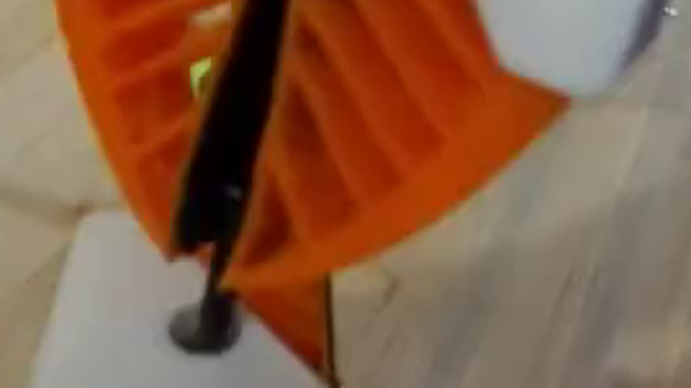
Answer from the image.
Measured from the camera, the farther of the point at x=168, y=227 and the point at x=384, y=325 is the point at x=384, y=325.
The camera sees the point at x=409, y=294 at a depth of 382 mm.
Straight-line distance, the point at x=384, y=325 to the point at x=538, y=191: 118 mm.
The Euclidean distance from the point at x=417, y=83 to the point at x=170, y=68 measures 43 mm.
